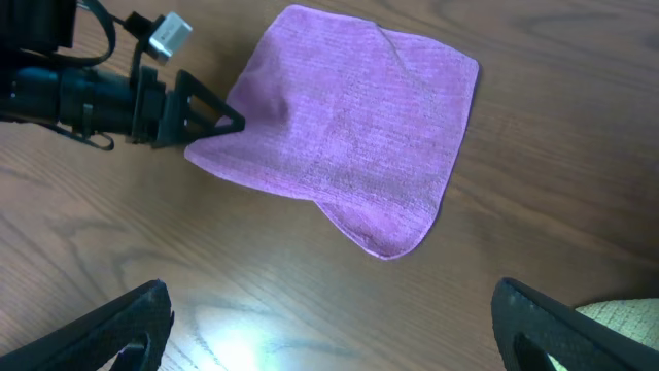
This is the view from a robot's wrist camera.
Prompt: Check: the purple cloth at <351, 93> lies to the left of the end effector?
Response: no

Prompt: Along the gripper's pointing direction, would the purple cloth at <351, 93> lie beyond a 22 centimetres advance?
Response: yes

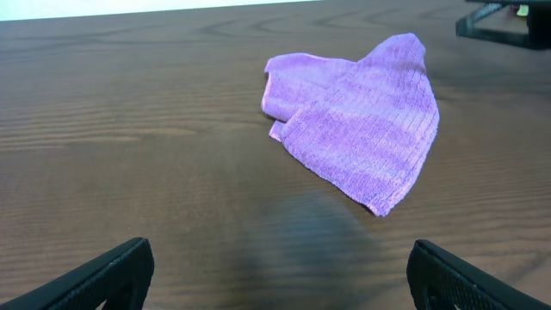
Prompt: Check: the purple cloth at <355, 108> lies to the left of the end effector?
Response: no

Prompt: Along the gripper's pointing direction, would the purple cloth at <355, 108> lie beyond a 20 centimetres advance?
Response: yes

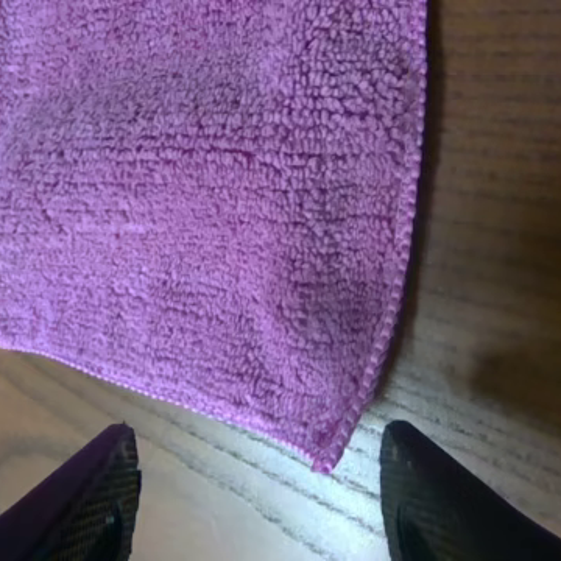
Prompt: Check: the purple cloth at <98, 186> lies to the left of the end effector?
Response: yes

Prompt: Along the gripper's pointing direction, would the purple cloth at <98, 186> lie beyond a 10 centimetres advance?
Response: no

